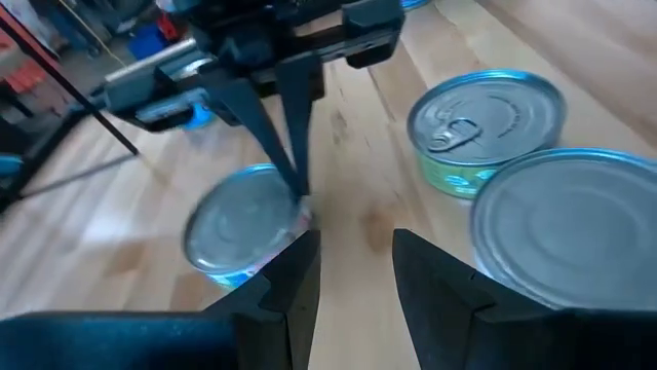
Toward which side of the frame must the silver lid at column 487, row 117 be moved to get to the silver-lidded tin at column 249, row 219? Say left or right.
left
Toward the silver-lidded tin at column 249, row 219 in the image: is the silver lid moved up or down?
down
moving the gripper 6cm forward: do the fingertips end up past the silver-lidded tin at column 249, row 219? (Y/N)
N
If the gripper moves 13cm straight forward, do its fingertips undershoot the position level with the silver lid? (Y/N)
N
